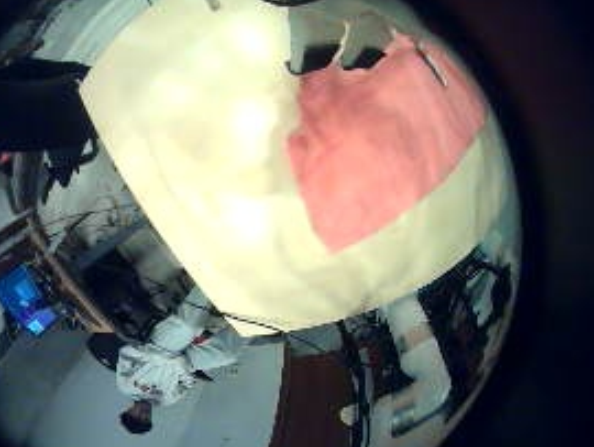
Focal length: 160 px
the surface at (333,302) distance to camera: 34.2 centimetres
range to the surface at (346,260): 30.0 centimetres
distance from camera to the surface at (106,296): 75.4 centimetres
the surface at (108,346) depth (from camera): 48.3 centimetres
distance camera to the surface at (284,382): 110.7 centimetres
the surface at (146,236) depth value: 100.2 centimetres
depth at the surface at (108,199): 79.3 centimetres
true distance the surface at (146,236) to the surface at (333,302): 150.7 centimetres
